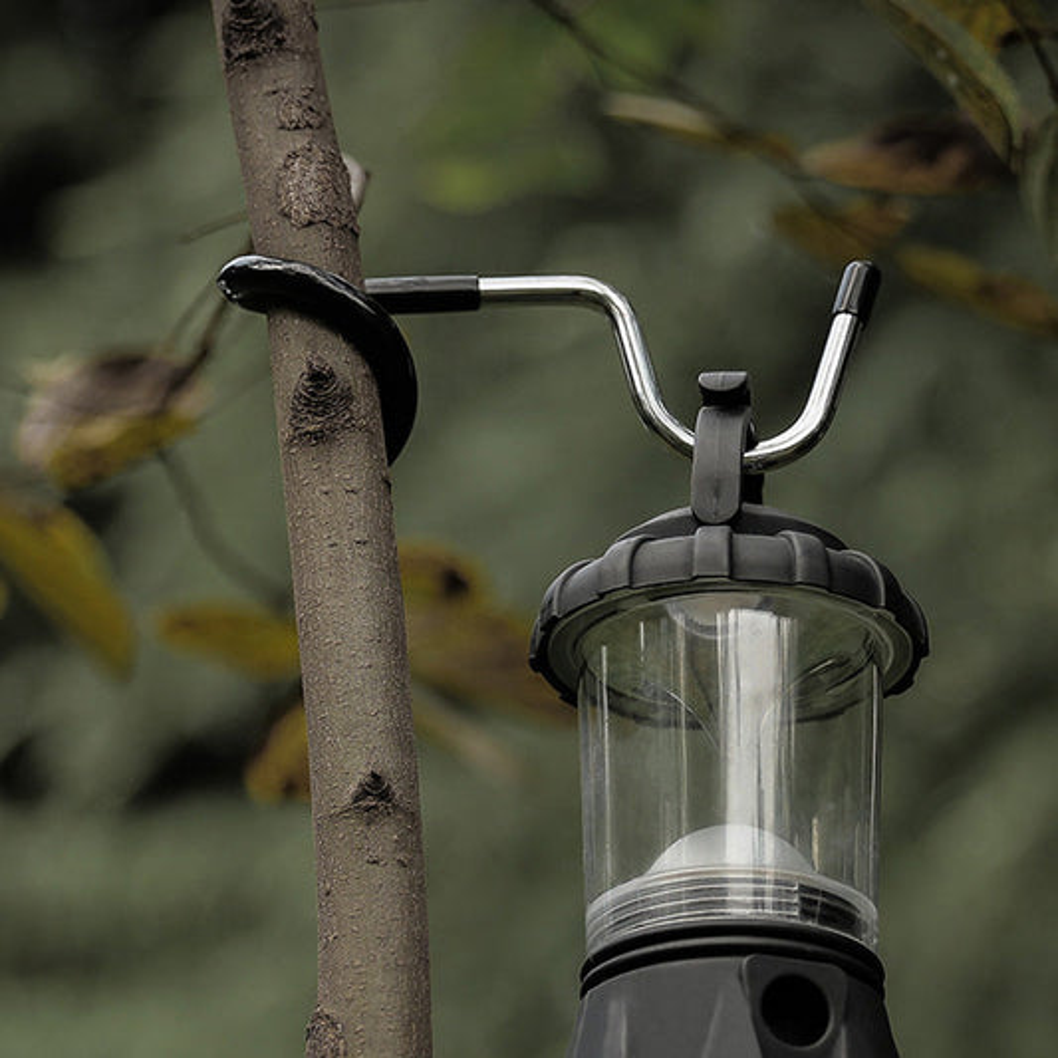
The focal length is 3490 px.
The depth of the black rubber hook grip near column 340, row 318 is 90 centimetres.
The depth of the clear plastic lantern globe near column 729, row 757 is 92 centimetres.
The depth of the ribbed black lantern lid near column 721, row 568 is 87 centimetres.
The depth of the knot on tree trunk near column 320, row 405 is 89 centimetres.
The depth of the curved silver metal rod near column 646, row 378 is 93 centimetres.
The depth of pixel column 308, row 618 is 87 centimetres.
